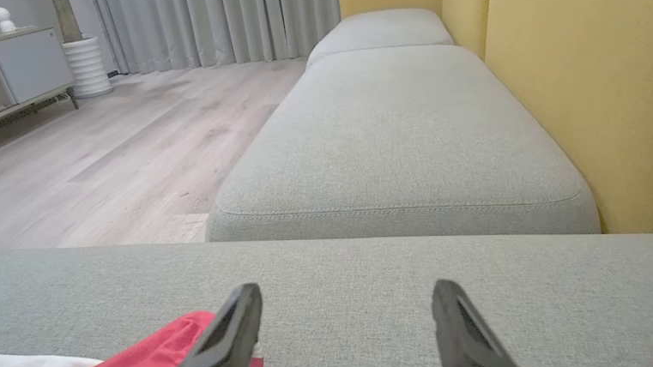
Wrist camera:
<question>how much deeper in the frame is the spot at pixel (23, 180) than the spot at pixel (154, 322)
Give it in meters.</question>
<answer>About 1.49 metres further away.</answer>
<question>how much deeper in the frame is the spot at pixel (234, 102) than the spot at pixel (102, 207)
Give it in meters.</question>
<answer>About 1.08 metres further away.</answer>
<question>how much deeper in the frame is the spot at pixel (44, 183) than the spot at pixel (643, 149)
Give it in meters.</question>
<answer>About 1.26 metres further away.</answer>
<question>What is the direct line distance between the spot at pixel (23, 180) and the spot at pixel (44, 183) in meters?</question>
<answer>It comes to 0.13 metres.</answer>
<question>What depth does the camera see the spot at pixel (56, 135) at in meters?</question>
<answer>2.40 metres from the camera.</answer>
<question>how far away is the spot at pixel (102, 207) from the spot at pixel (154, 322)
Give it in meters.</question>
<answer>Approximately 1.31 metres.</answer>
